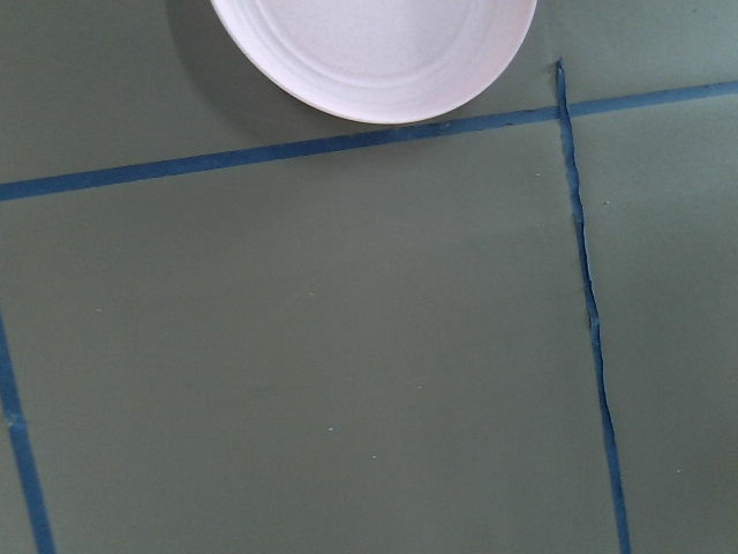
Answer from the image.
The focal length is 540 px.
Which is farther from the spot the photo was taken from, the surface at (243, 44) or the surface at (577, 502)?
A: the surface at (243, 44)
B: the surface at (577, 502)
B

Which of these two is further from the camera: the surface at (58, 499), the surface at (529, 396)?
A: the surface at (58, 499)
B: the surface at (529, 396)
B

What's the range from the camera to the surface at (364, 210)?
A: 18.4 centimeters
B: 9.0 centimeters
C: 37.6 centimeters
C

